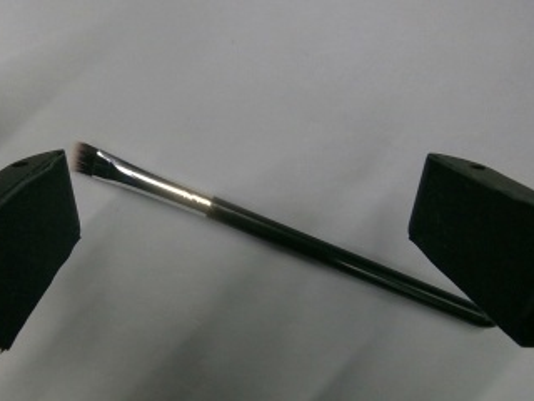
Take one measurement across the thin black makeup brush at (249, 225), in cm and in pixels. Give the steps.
Physical size ~ 15.3 cm
Endpoints: (75, 154), (492, 325)
Size in pixels = sqrt((492 - 75)**2 + (325 - 154)**2) = 451 px
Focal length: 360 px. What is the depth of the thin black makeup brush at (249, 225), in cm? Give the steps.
Distance from the camera = focal length * physical size / size in pixels = 360 * 15.3 / 451 = 12.2 cm
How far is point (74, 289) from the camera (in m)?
0.120
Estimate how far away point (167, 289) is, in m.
0.121
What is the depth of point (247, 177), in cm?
12.5
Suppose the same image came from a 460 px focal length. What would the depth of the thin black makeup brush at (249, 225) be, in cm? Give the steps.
Distance from the camera = focal length * physical size / size in pixels = 460 * 15.3 / 451 = 15.6 cm
